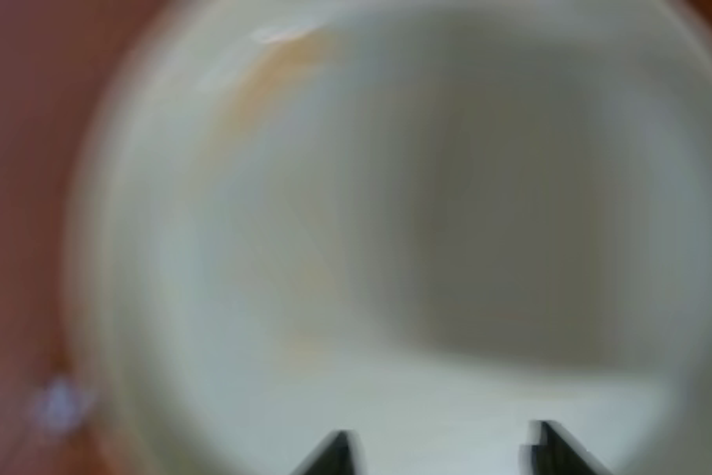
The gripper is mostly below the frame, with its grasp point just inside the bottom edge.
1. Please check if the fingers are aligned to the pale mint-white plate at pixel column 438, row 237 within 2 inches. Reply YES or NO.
YES.
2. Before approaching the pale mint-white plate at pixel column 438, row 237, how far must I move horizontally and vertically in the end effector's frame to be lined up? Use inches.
Right 0.1 inches and up 0.9 inches.
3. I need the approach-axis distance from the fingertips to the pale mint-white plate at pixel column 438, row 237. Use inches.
2.4 inches.
